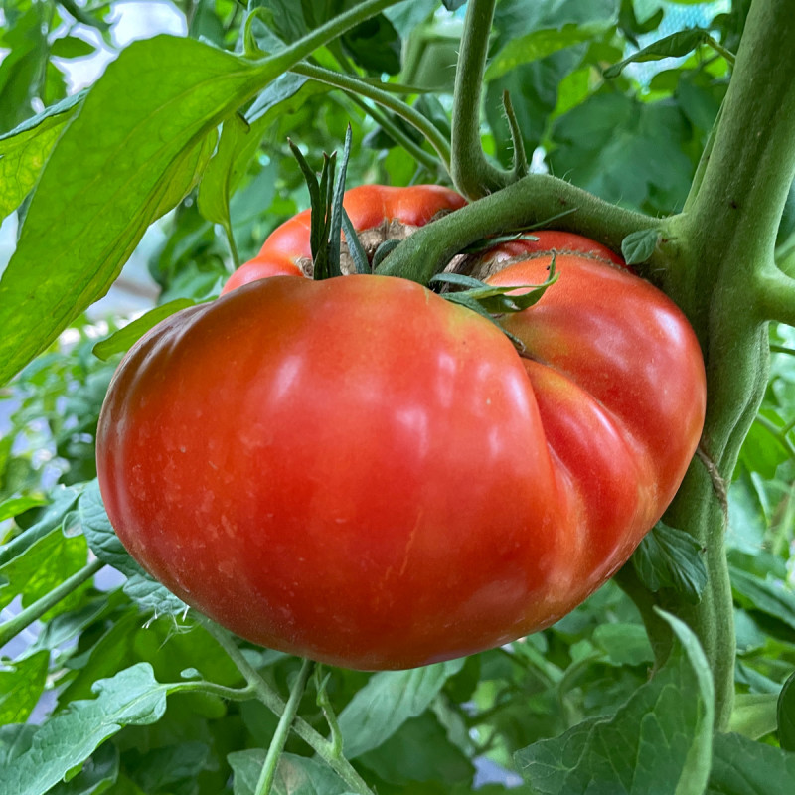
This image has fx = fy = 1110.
how far between the green stem at x=513, y=218 and the tomato at x=400, y=454
A: 5 inches B: 1 inch C: 2 inches D: 3 inches
D
how long is the tomato at x=400, y=454 actually, not in the image
A: 4 inches B: 8 inches C: 35 inches D: 17 inches
A
I want to know how far the serrated leaf at x=391, y=705 is from the leaf at x=122, y=557.
A: 2 inches B: 3 inches
B
